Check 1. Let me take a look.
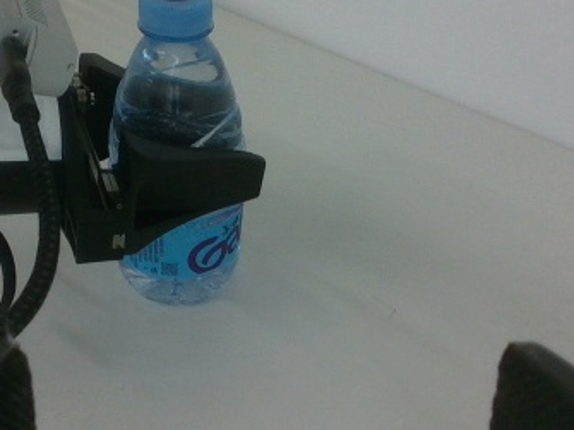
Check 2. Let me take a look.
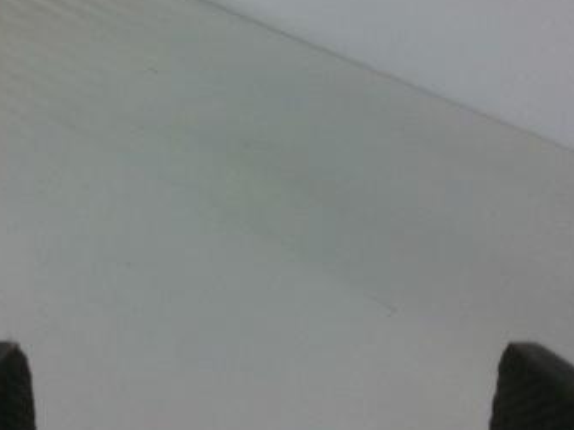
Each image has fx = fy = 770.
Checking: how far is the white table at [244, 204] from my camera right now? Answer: Estimated at 484 mm.
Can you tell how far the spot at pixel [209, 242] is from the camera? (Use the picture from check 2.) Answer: Looks like 457 mm.
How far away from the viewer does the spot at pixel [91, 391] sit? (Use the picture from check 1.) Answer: Maybe 364 mm.
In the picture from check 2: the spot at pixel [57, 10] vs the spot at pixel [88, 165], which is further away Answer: The spot at pixel [57, 10] is farther.
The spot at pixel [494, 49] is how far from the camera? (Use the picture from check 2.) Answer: It's 552 mm away.
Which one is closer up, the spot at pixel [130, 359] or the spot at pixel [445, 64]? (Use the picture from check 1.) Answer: Looks like the spot at pixel [130, 359].
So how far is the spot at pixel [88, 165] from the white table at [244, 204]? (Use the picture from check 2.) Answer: Somewhere around 108 mm.
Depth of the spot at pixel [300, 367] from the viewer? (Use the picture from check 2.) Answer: Estimated at 396 mm.
